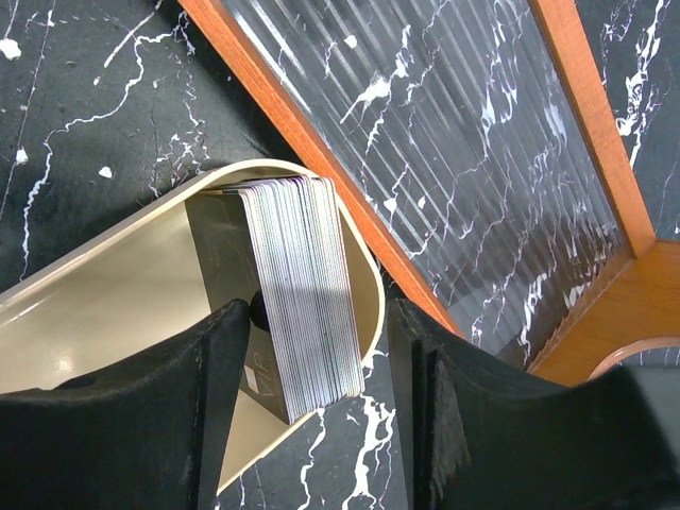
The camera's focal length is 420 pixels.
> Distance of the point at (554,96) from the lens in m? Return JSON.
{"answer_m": 0.262}
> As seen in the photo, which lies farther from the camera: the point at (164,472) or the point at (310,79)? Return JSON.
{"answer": "point at (310,79)"}
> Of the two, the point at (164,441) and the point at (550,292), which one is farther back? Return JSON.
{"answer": "point at (550,292)"}
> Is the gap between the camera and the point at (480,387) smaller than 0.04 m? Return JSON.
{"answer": false}
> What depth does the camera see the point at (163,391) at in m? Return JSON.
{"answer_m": 0.074}
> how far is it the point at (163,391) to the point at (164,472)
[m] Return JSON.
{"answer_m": 0.014}
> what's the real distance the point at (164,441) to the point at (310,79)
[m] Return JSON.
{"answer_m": 0.168}
